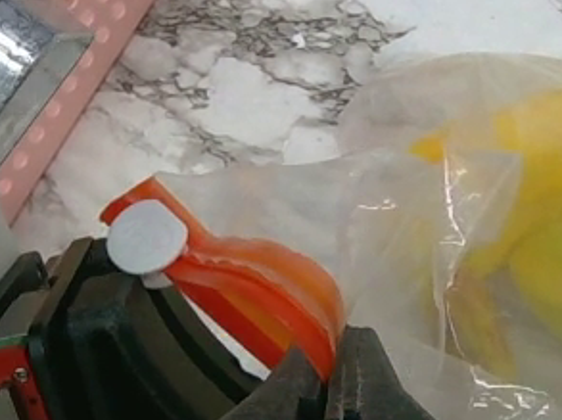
**Question:** For this image, determine the depth of the surface at (x=457, y=102). In mm, please. Return JSON.
**Answer:** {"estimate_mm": 341}

**Question:** Work out how far the surface at (x=154, y=397) is from the surface at (x=85, y=35). In mm, please. Return JSON.
**Answer:** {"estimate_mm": 63}

**Question:** From the surface at (x=58, y=236), how far is the surface at (x=457, y=102)? In mm, please. Return JSON.
**Answer:** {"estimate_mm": 206}

**Question:** Estimate depth: the surface at (x=328, y=319). In mm, please. Return JSON.
**Answer:** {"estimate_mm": 139}

